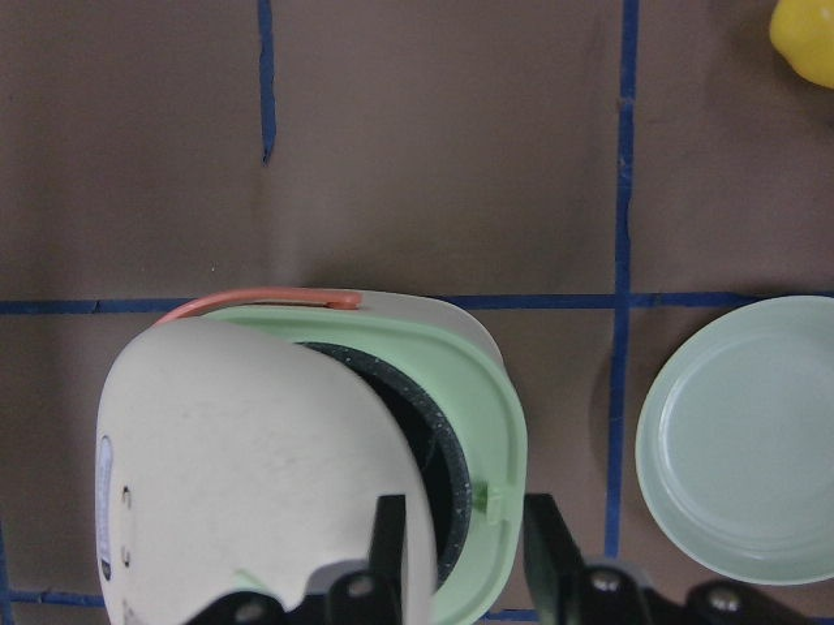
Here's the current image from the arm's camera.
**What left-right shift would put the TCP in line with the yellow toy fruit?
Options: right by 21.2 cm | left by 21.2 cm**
right by 21.2 cm

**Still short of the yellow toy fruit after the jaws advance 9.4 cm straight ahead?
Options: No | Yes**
Yes

